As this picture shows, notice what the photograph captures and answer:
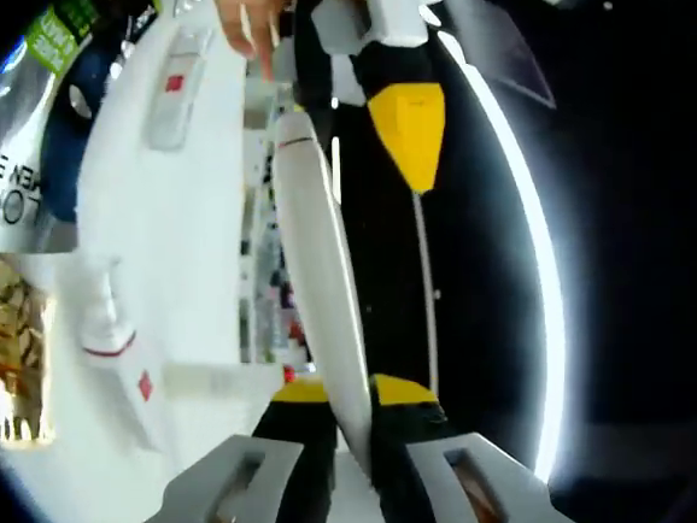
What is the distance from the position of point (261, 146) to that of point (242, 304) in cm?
176.8

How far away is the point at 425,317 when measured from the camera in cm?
295.6

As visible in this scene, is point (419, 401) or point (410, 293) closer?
point (419, 401)

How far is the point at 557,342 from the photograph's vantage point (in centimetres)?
119.9

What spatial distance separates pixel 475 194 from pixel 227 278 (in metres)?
2.573

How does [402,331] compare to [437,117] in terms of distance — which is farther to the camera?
[402,331]

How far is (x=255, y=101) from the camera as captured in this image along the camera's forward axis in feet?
9.184

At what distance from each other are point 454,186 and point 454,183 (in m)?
0.029

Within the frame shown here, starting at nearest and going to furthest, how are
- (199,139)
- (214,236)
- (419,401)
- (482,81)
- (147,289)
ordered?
(419,401), (147,289), (199,139), (214,236), (482,81)

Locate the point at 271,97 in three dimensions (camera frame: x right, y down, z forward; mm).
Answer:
(-1049, -2211, 2807)

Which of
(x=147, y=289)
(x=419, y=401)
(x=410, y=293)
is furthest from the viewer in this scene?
(x=410, y=293)

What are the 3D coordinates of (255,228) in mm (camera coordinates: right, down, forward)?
(-1055, -375, 2734)

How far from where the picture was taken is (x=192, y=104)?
0.159 meters

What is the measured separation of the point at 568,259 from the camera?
4.837 feet

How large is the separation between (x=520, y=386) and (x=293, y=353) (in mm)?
4119

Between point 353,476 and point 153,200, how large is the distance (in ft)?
12.398

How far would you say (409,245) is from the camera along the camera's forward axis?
3394 mm

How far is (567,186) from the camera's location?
147.1cm

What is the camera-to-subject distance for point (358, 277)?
4.710 meters

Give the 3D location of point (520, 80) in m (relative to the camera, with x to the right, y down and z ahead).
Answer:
(0.502, -0.545, 0.481)

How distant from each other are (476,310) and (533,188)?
1.349m

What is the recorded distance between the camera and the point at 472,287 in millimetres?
2412

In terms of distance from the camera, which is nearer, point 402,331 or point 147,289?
point 147,289
